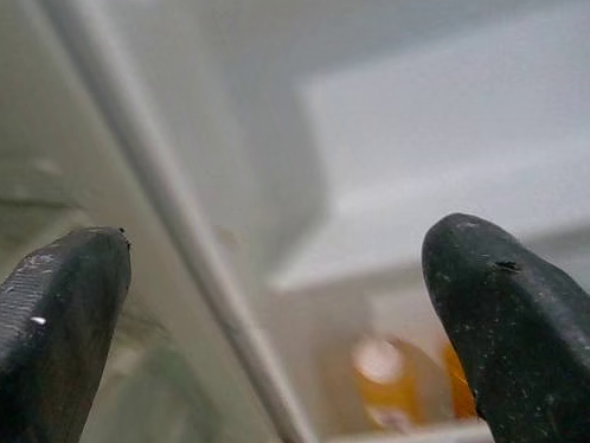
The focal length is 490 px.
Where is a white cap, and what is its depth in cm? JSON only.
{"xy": [377, 358], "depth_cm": 45.1}
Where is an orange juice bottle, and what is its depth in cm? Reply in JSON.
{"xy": [456, 393], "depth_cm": 45.8}
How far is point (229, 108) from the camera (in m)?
0.32
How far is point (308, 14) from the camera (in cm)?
29.3
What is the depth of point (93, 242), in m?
0.09
